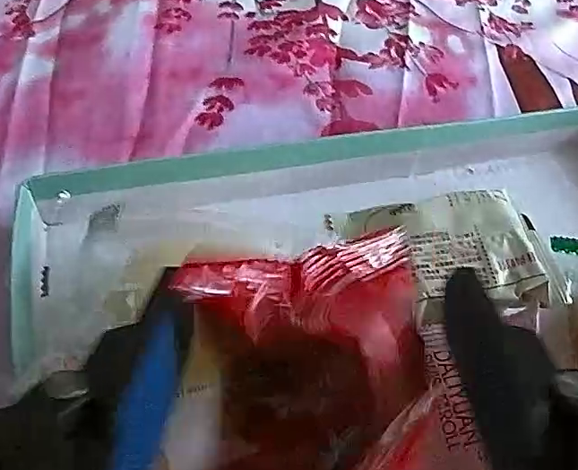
Operator: Tell me the distance from the viewpoint to the tray near (317,150). Use mm. Format: JSON
Robot: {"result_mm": 215}
Operator: Tell me the distance from the viewpoint to the blurred red bag near (307,383). Use mm. Format: JSON
Robot: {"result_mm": 119}
Operator: Tell me the distance from the viewpoint to point (283,108). Use mm. Format: JSON
Robot: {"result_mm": 252}
Operator: Tell me the distance from the viewpoint to point (138,24). Use mm. Format: JSON
Robot: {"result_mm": 266}
